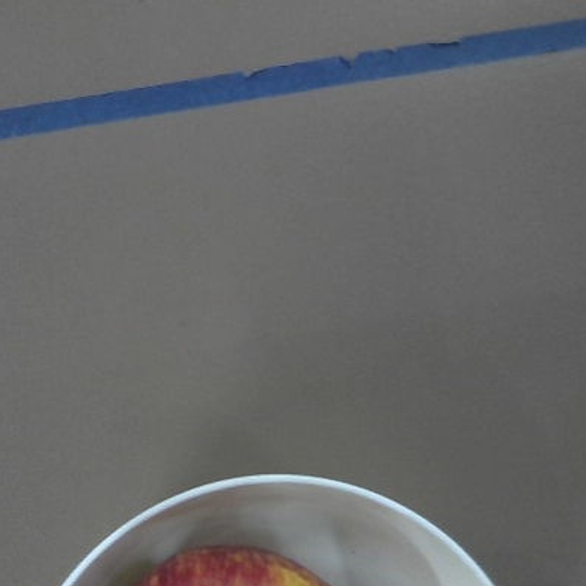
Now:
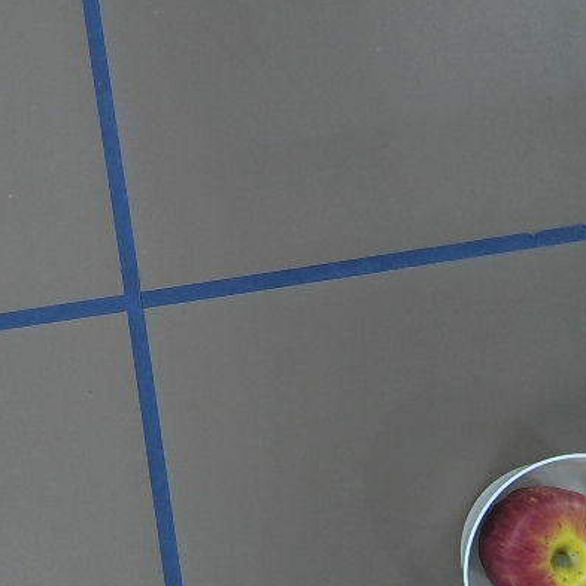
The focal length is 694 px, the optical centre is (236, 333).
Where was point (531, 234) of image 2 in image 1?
[240, 75]
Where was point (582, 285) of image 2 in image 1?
[333, 163]
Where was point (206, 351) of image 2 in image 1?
out of view
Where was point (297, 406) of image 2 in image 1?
out of view
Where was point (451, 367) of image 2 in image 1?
[87, 318]
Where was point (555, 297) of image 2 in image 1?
[283, 186]
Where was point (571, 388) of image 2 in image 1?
[314, 353]
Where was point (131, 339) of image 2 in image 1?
out of view
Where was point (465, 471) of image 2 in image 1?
[111, 518]
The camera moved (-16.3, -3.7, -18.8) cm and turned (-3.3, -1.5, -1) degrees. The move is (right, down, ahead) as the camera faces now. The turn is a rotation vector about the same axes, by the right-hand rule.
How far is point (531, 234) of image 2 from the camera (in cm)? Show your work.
Same point in image 1: (240, 75)
Lens distortion: small
With the camera's turn undone = (240, 75) rotated by (3.3, 1.5, 1) degrees = (263, 29)
Disparity in x = 263 - 531 = -268 px
Pixels from centre = 263 - 236 = 27 px
Depth = (focal length × move right - pixels from centre × move ahead) / disparity = (694 × (-16.3) - 27 × (-18.8)) / (-268) = (-11312.2 - (-507.6)) / (-268) = -10804.6 / (-268) = 40.3 cm
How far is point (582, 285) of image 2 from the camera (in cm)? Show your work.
Same point in image 1: (333, 163)
Lens distortion: small
With the camera's turn undone = (333, 163) rotated by (3.3, 1.5, 1) degrees = (357, 121)
Disparity in x = 357 - 582 = -225 px
Pixels from centre = 357 - 236 = 121 px
Depth = (focal length × move right - pixels from centre × move ahead) / disparity = (694 × (-16.3) - 121 × (-18.8)) / (-225) = (-11312.2 - (-2274.8)) / (-225) = -9037.4 / (-225) = 40.2 cm
